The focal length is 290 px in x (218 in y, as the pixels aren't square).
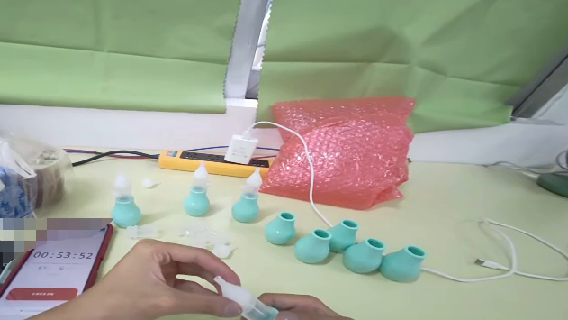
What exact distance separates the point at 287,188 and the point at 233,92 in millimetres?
299

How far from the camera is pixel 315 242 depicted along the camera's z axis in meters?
0.331

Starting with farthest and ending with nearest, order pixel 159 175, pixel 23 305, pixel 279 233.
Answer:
pixel 159 175 → pixel 279 233 → pixel 23 305

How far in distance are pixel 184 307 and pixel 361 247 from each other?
0.785ft

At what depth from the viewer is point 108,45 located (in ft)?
1.655

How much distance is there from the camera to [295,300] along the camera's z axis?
22.6 cm

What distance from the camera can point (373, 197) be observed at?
0.491 m

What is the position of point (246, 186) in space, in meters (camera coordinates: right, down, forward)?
(-0.049, 0.046, 0.374)

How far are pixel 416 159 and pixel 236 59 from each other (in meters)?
0.525

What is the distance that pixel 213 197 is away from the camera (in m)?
0.463

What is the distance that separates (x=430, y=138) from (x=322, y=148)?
15.41 inches

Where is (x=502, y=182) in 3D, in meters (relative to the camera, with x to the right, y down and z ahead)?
(0.457, 0.075, 0.786)

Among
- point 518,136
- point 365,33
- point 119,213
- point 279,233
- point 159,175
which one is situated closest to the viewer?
point 119,213

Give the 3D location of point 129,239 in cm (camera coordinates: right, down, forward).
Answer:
(-18.2, 12.6, 30.0)

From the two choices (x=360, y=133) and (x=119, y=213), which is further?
(x=360, y=133)

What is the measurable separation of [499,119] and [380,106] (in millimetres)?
387

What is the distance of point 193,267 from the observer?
198mm

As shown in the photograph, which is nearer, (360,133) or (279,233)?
(279,233)

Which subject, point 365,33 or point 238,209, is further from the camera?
point 365,33

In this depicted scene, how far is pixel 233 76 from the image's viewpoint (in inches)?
23.70

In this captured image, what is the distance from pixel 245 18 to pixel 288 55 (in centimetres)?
11.8

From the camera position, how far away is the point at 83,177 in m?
0.397

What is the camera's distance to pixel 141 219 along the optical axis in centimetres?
34.2
